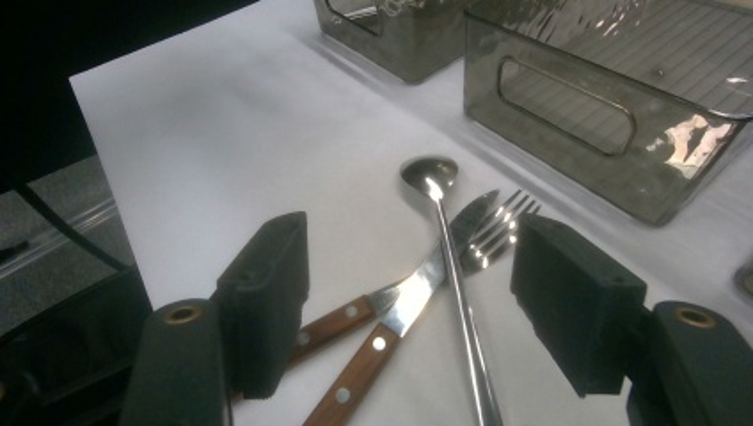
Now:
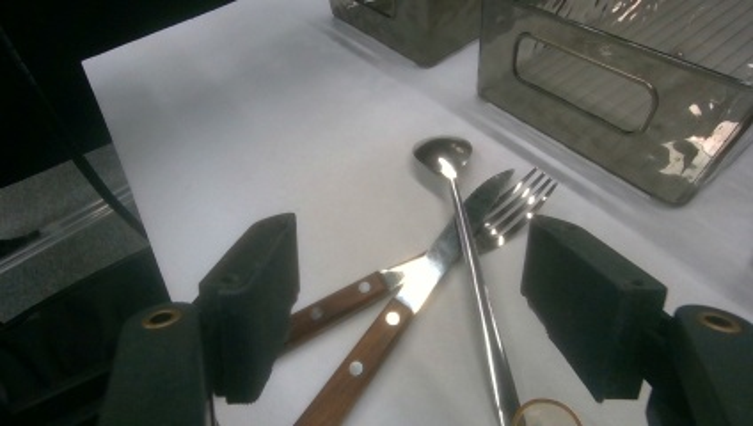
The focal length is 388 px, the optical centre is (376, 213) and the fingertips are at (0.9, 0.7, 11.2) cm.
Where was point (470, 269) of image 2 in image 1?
[455, 291]
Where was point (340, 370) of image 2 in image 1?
[327, 396]
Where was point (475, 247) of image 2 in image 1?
[460, 269]
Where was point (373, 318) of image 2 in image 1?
[360, 343]
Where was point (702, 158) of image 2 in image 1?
[680, 181]
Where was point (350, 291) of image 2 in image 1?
[337, 316]
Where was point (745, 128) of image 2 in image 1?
[718, 153]
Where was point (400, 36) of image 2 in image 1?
[387, 53]
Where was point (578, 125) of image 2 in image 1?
[561, 145]
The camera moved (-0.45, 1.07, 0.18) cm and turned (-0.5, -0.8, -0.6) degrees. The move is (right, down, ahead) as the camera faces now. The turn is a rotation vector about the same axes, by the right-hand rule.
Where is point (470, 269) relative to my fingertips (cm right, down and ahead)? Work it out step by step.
In image 1: (455, 291)
Lens distortion: small
Corrected for the turn = (455, 291) rotated by (0.5, 0.8, 0.6) degrees = (460, 289)
Shift in y = 289 - 269 = 20 px
Pixels from centre = 289 - 213 = 76 px
Depth = (focal length · move down - pixels from centre · move ahead) / shift = (388 · 1.07 - 76 · 0.18) / 20 = (415.16 - 13.68) / 20 = 401.48 / 20 = 20.1 cm
Right of the camera = (x - centre x) · depth / focal length = (470 - 376) · 20.1 / 388 = 4.9 cm
Down from the camera = (y - centre y) · depth / focal length = (269 - 213) · 20.1 / 388 = 2.9 cm
Offset = (right, down, depth) - fingertips = (4.9, 2.9, 20.1) - (0.9, 0.7, 11.2) = (4.0, 2.2, 8.9) cm
Is that point where the fingertips would close? no
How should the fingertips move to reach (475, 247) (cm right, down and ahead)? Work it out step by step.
In image 1: (460, 269)
Lens distortion: small
Corrected for the turn = (460, 269) rotated by (0.5, 0.8, 0.6) degrees = (465, 267)
Shift in y = 267 - 247 = 20 px
Pixels from centre = 267 - 213 = 54 px
Depth = (focal length · move down - pixels from centre · move ahead) / shift = (388 · 1.07 - 54 · 0.18) / 20 = (415.16 - 9.72) / 20 = 405.44 / 20 = 20.3 cm
Right of the camera = (x - centre x) · depth / focal length = (475 - 376) · 20.3 / 388 = 5.2 cm
Down from the camera = (y - centre y) · depth / focal length = (247 - 213) · 20.3 / 388 = 1.8 cm
Offset = (right, down, depth) - fingertips = (5.2, 1.8, 20.3) - (0.9, 0.7, 11.2) = (4.3, 1.1, 9.1) cm
Is that point where the fingertips would close? no
